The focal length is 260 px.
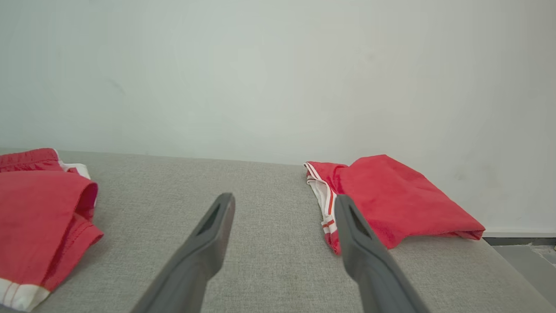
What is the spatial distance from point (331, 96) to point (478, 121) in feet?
1.277

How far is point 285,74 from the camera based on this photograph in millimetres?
569

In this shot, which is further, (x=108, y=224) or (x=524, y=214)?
(x=524, y=214)

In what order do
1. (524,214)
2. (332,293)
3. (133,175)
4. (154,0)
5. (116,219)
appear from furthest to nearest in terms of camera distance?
(524,214)
(154,0)
(133,175)
(116,219)
(332,293)

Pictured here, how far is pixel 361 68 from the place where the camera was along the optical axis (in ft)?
1.876

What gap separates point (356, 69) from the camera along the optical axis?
572 millimetres

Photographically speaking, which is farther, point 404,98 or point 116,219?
point 404,98

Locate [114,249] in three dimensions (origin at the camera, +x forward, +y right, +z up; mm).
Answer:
(223, -147, -82)

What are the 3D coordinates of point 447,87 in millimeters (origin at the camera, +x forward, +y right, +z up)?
(595, 395, 161)

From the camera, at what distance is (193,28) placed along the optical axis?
533 millimetres

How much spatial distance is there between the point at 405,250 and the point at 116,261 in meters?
0.287

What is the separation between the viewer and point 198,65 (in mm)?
556

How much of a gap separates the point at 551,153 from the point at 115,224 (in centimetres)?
103.1

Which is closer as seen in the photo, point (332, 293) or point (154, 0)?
point (332, 293)

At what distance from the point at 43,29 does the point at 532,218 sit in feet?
4.550

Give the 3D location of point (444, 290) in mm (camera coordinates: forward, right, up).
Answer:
(224, 162, -129)

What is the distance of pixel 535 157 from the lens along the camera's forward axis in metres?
0.673

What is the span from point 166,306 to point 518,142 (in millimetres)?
904

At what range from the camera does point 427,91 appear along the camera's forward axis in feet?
1.956

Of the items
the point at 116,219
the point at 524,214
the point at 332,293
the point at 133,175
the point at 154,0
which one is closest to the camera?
the point at 332,293

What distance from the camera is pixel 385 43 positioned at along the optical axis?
557 millimetres

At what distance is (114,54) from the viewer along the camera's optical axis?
542mm

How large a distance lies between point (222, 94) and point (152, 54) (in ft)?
0.501
